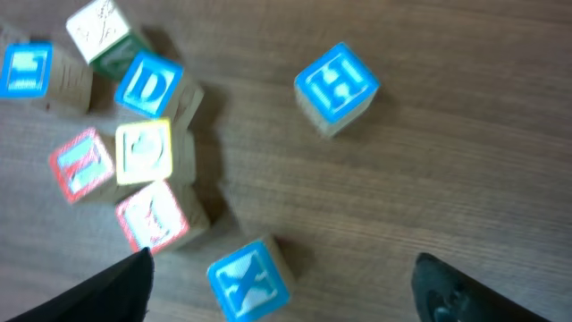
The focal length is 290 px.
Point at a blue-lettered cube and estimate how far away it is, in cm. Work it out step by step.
Position in the image: (46, 80)
Edge pixels: (39, 107), (56, 45)
Span in pixels = √((56 − 39)² + (107 − 45)²) = 64 px
Physical span ≈ 3.7 cm
Depth = focal length × physical span / span in pixels = 290 × 3.7 / 64 = 16.8 cm
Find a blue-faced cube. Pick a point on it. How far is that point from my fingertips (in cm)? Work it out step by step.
Where the fingertips would meet: pixel (282, 266), depth ≈ 9.5 cm
Blue-faced cube: pixel (159, 92), depth ≈ 14.8 cm
Forward = object depth − fingertip depth = 14.8 − 9.5 = 5.3 cm
Right of the fingertips ≈ -6.3 cm
Down from the fingertips ≈ -7.0 cm
Distance = √(forward² + right² + down²) = √(5.3² + (-6.3)² + (-7.0)²) = 10.8 cm
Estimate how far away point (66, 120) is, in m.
0.19
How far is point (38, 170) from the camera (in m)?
0.18
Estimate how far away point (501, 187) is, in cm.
15.2
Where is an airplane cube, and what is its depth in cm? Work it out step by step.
Position in the image: (110, 40)
Edge pixels: (84, 58), (126, 18)
Span in pixels = √((126 − 84)² + (58 − 18)²) = 58 px
Physical span ≈ 3.2 cm
Depth = focal length × physical span / span in pixels = 290 × 3.2 / 58 = 16.0 cm
